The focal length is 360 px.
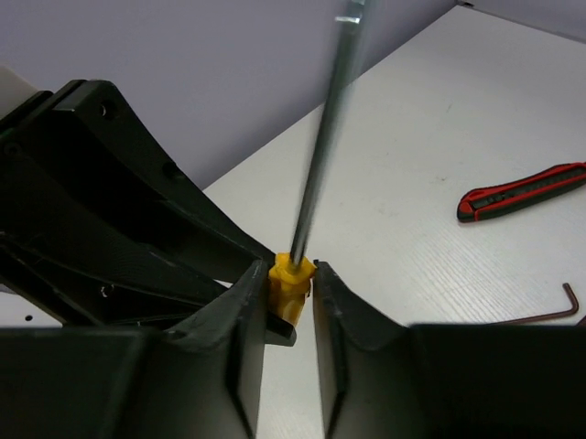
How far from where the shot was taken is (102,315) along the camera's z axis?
0.14 meters

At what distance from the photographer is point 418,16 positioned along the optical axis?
0.68 meters

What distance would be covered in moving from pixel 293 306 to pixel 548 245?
0.36 m

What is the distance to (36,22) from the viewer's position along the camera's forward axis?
444 millimetres

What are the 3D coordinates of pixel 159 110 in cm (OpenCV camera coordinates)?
(-20.8, -17.3, 57.6)

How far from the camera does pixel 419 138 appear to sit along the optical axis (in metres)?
0.53

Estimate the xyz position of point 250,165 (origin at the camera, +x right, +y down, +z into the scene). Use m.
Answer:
(-0.072, -0.096, 0.658)

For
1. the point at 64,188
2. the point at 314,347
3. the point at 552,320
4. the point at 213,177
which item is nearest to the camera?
the point at 64,188

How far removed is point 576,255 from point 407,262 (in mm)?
167

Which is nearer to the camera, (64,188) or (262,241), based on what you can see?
(64,188)

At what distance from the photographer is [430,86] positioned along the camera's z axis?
57.8 cm

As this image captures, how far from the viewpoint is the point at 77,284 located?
134 millimetres

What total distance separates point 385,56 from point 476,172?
1.140 feet

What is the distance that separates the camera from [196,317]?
8.7 cm

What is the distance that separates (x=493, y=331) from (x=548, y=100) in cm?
57.4

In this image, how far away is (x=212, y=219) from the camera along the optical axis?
15.5cm

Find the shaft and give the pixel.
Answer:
(319,145)

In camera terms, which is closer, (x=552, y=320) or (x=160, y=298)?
(x=160, y=298)
